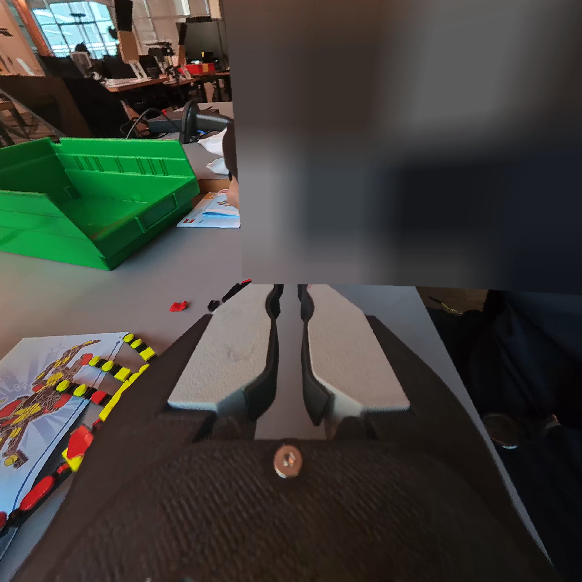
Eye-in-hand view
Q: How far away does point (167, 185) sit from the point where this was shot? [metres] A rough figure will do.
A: Approximately 0.42 metres.
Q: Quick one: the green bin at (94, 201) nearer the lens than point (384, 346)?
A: no
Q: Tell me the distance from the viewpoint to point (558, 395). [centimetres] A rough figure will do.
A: It's about 20 centimetres away.
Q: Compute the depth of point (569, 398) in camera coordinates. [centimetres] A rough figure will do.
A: Approximately 19 centimetres.
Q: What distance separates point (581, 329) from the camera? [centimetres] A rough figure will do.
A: Around 19 centimetres.
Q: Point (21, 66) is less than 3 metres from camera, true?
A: no
